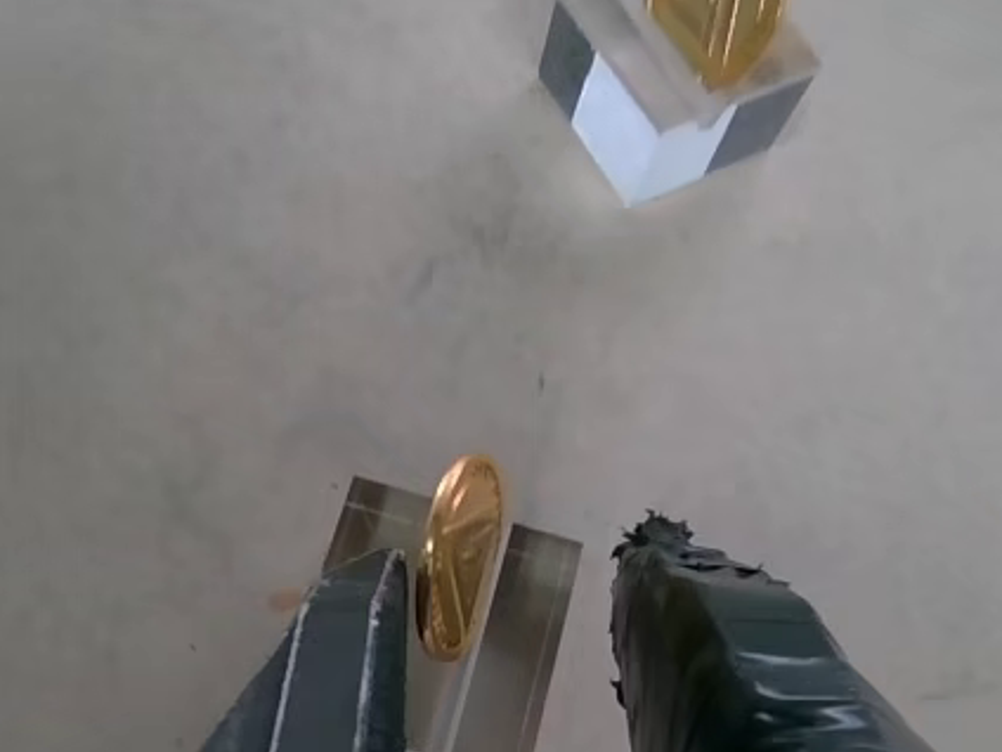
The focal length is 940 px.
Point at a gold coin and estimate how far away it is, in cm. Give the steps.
Position in the image: (462, 540)
Endpoints: (432, 655), (481, 458)
Apparent span = √((481 - 432)² + (655 - 458)²) = 203 px
Physical span ≈ 2.6 cm
Distance from the camera = focal length × physical span / apparent span = 940 × 2.6 / 203 = 12.0 cm
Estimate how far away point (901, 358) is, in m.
0.160
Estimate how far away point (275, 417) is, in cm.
14.4
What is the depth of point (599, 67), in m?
0.156
